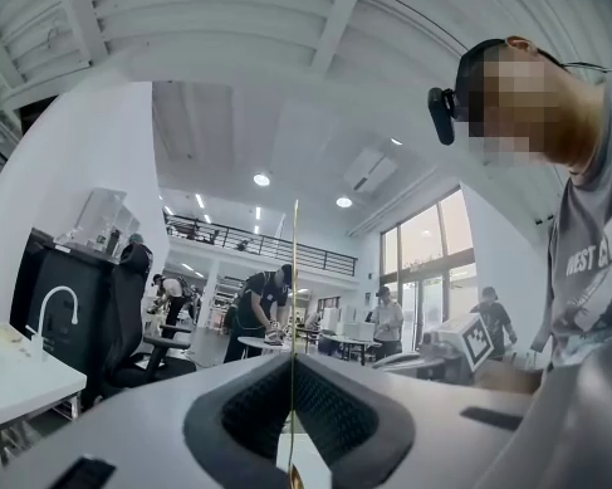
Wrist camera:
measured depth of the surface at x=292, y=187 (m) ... 6.43
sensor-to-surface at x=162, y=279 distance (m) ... 2.83
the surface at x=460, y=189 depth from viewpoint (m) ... 4.03
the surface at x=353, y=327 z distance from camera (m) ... 2.50
